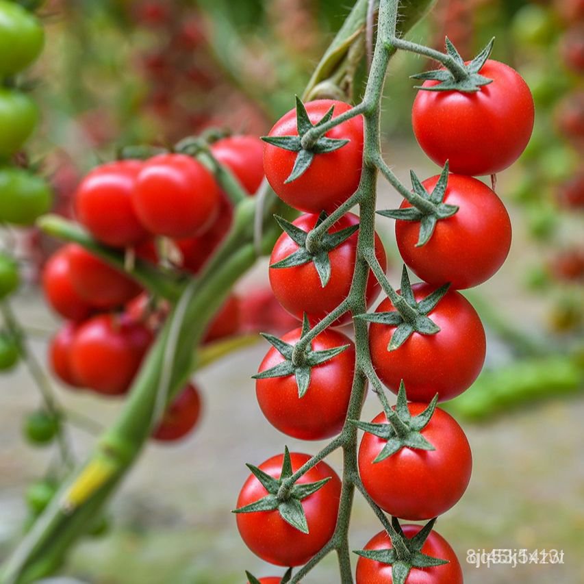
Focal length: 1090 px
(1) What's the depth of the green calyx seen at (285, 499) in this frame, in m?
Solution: around 0.274 m
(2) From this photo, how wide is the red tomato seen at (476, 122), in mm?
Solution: around 30 mm
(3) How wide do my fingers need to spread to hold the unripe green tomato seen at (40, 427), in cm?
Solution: around 1.7 cm
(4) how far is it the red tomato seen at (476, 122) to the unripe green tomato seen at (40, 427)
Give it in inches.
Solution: around 12.9 in
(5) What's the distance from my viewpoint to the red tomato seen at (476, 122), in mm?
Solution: around 269 mm
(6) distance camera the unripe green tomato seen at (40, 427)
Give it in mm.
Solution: around 528 mm
